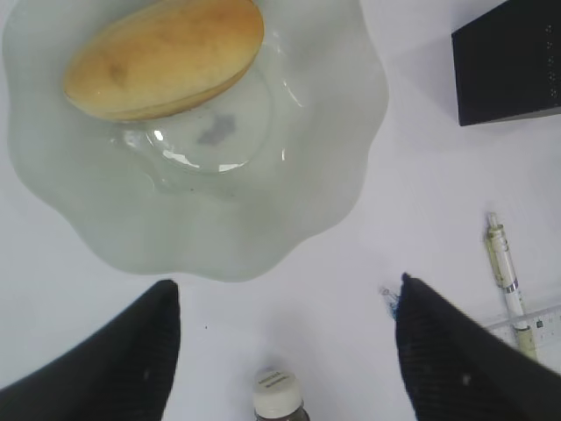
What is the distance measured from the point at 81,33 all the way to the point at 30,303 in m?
0.178

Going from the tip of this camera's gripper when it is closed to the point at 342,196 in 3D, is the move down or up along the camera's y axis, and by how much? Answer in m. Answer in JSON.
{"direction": "up", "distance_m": 0.031}

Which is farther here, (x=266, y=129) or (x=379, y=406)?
(x=379, y=406)

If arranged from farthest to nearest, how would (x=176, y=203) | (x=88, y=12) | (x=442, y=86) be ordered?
(x=442, y=86) → (x=176, y=203) → (x=88, y=12)

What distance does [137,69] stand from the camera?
0.232 metres

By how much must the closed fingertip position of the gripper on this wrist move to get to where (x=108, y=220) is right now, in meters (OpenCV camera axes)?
(-0.105, -0.017, 0.137)

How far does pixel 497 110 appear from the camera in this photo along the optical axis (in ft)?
0.947

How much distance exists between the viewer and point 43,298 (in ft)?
0.954

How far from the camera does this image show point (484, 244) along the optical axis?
34.1 centimetres

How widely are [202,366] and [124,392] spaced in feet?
0.800

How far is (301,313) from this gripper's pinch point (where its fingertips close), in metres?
0.208

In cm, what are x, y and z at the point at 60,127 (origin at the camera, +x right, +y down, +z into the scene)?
(-12.9, -3.9, 25.2)

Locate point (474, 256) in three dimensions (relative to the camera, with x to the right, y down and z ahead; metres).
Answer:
(0.152, 0.048, 0.341)

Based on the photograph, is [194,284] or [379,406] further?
[379,406]

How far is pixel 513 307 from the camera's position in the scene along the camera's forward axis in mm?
340

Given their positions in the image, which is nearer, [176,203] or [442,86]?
[176,203]

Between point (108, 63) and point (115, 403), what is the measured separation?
0.642 ft

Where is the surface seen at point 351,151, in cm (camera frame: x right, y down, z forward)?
(4.6, -2.9, 27.9)

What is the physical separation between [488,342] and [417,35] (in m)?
0.289

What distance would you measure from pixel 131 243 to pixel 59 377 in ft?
0.622

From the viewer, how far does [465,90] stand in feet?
1.057

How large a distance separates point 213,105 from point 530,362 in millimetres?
258

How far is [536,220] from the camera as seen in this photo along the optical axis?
1.144ft

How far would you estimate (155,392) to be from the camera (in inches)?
3.94

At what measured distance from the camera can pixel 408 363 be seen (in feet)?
0.364

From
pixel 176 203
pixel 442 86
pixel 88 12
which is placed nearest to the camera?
pixel 88 12

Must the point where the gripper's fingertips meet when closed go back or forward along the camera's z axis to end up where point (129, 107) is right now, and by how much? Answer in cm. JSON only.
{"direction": "forward", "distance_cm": 12.1}
